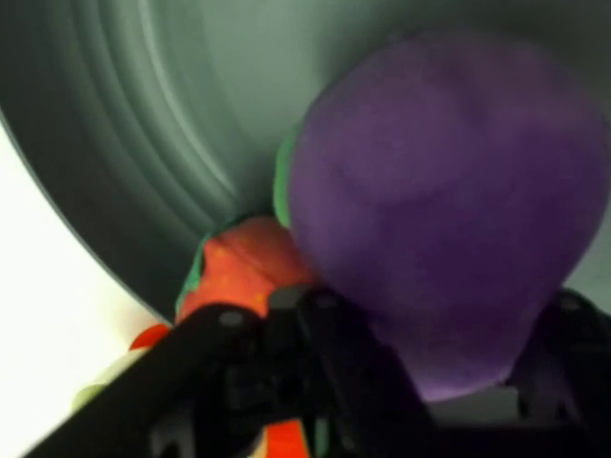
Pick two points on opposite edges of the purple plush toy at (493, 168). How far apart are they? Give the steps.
Actual size ≈ 5.8 cm
Edge pixels: (343, 294), (584, 93)
Apparent size = √((584 − 343)² + (294 − 93)²) = 314 px
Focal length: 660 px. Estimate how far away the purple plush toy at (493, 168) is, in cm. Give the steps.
Distance from the camera = focal length × actual size / apparent size = 660 × 5.8 / 314 = 12.2 cm
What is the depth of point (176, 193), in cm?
21.3
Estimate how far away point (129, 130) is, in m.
0.204
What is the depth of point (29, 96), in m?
0.187
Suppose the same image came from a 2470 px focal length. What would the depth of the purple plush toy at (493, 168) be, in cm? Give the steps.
Distance from the camera = focal length × actual size / apparent size = 2470 × 5.8 / 314 = 45.6 cm
